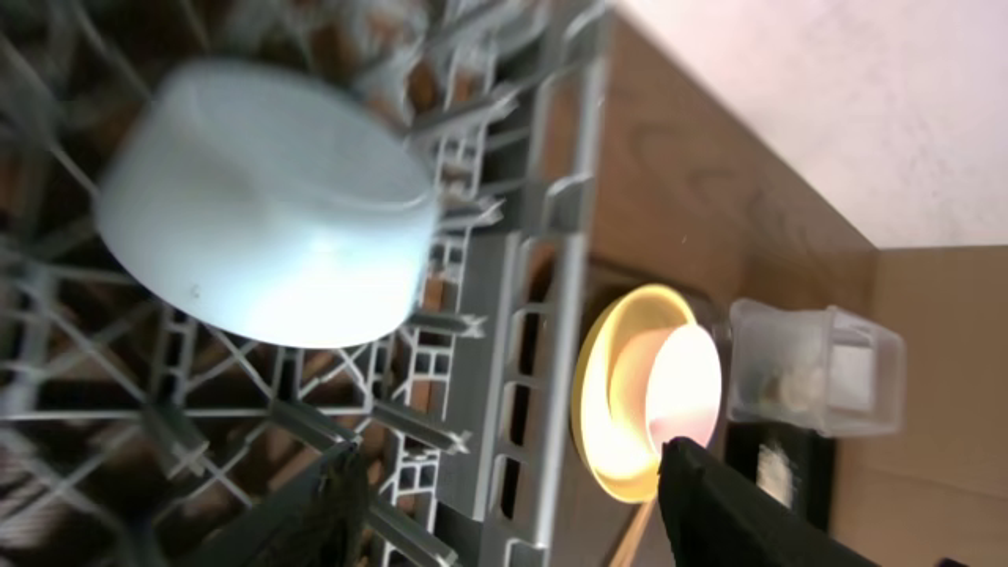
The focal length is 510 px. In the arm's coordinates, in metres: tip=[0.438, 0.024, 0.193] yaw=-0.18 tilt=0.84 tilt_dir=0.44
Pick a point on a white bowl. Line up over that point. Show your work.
White bowl: pixel (268, 203)
Going straight down, the gripper lands at: (231, 352)
Error right in the picture ~ -0.013 m (measured parallel to the ground, though from here the point appears right of the landing spot)
Error up in the picture ~ 0.057 m
Picture right, in the arm's axes = (cos(yaw), sin(yaw)) = (cos(-0.18), sin(-0.18)) = (0.984, -0.179)
Picture up, in the arm's axes = (-sin(yaw), cos(yaw)) = (0.179, 0.984)
Move = error right * picture right + error up * picture up = -0.013 * (0.984, -0.179) + 0.057 * (0.179, 0.984) = (-0.003, 0.058) m
New position = tip + move = (0.438, 0.024) + (-0.003, 0.058) = (0.435, 0.082) m
Distance to move = sqrt((-0.003)**2 + 0.058**2) = 0.058 m
Lined up before moving (within 0.02 m)? 0.058 >= 0.02, so no
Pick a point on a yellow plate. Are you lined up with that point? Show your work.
Yellow plate: pixel (652, 307)
Going straight down, the gripper lands at: (231, 352)
Error right in the picture ~ 0.341 m
Error up in the picture ~ 0.011 m
Picture right, in the arm's axes = (cos(yaw), sin(yaw)) = (cos(-0.18), sin(-0.18)) = (0.984, -0.179)
Picture up, in the arm's axes = (-sin(yaw), cos(yaw)) = (0.179, 0.984)
Move = error right * picture right + error up * picture up = 0.341 * (0.984, -0.179) + 0.011 * (0.179, 0.984) = (0.338, -0.050) m
New position = tip + move = (0.438, 0.024) + (0.338, -0.050) = (0.776, -0.026) m
Distance to move = sqrt(0.338**2 + (-0.050)**2) = 0.342 m
Lined up (within 0.02 m)? 0.342 >= 0.02, so no
